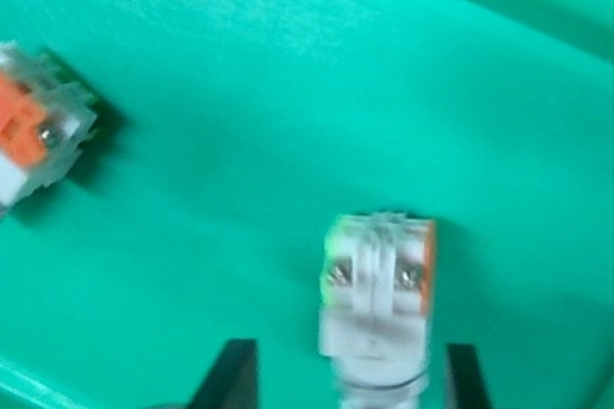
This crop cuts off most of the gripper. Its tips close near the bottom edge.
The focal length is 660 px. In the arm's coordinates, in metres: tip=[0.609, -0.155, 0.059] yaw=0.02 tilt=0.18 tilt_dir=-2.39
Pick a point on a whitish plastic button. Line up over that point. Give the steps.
Whitish plastic button: pixel (377, 314)
Spot straight below the gripper: (369, 343)
Offset right in the image ≈ 0.002 m
Offset up in the image ≈ 0.009 m
Image right, in the arm's axes = (cos(yaw), sin(yaw)) = (cos(0.02), sin(0.02)) = (1.000, 0.020)
Image up, in the arm's axes = (-sin(yaw), cos(yaw)) = (-0.020, 1.000)
Move = offset right × image right + offset up × image up = 0.002 × (1.000, 0.020) + 0.009 × (-0.020, 1.000) = (0.002, 0.009) m
New position = tip + move = (0.609, -0.155) + (0.002, 0.009) = (0.611, -0.146) m
Length of the move = √(0.002² + 0.009²) = 0.009 m
Already lined up (within 0.02 m)? 0.009 < 0.02, so yes
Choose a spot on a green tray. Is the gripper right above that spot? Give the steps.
Green tray: pixel (555, 131)
Spot straight below the gripper: (369, 343)
Offset right in the image ≈ 0.054 m
Offset up in the image ≈ 0.059 m
Image right, in the arm's axes = (cos(yaw), sin(yaw)) = (cos(0.02), sin(0.02)) = (1.000, 0.020)
Image up, in the arm's axes = (-sin(yaw), cos(yaw)) = (-0.020, 1.000)
Move = offset right × image right + offset up × image up = 0.054 × (1.000, 0.020) + 0.059 × (-0.020, 1.000) = (0.053, 0.060) m
New position = tip + move = (0.609, -0.155) + (0.053, 0.060) = (0.662, -0.095) m
Length of the move = √(0.053² + 0.060²) = 0.080 m
Lined up (within 0.02 m)? 0.080 ≥ 0.02, so no
